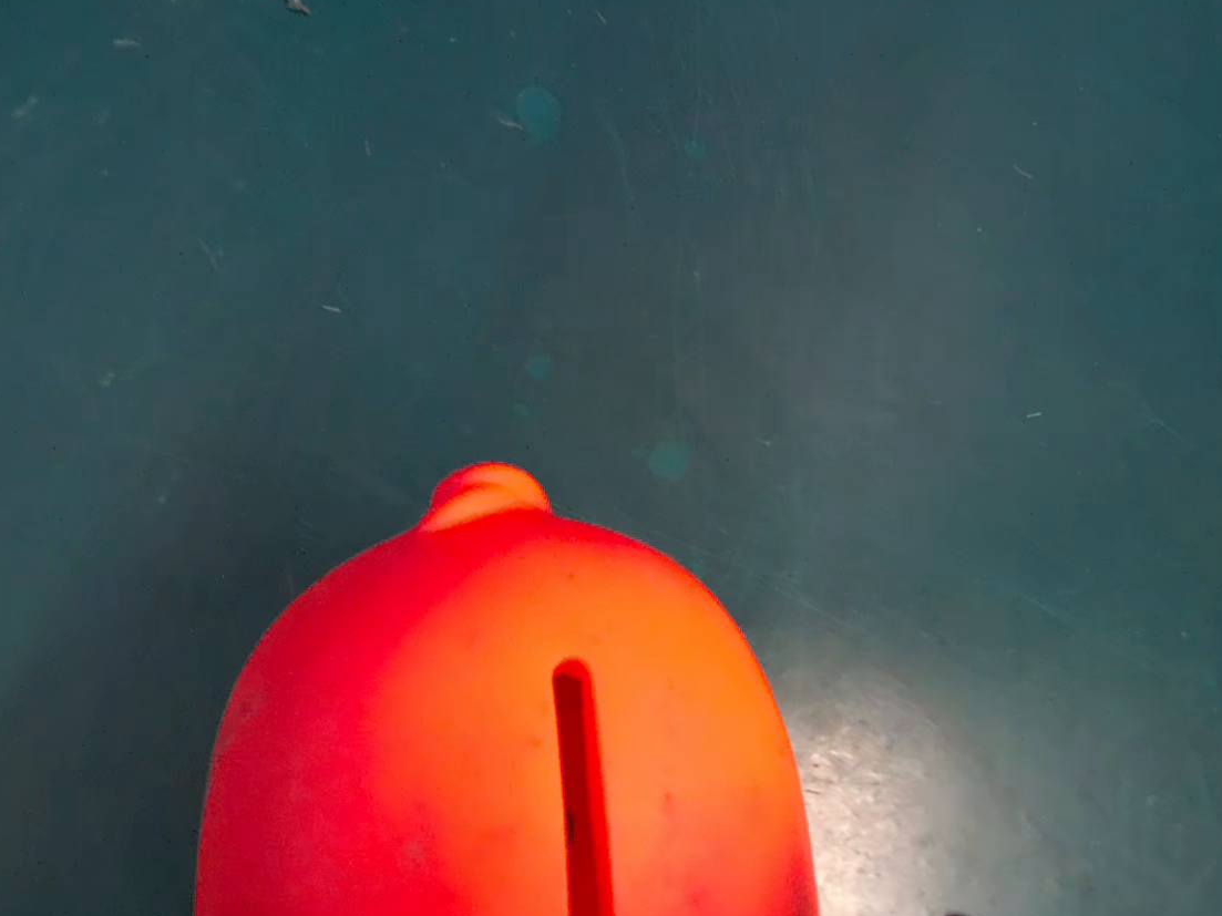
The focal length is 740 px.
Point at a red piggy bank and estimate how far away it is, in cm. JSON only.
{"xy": [507, 886], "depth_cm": 8.5}
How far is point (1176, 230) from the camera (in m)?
0.26
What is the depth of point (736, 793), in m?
0.10
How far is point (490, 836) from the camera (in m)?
0.09
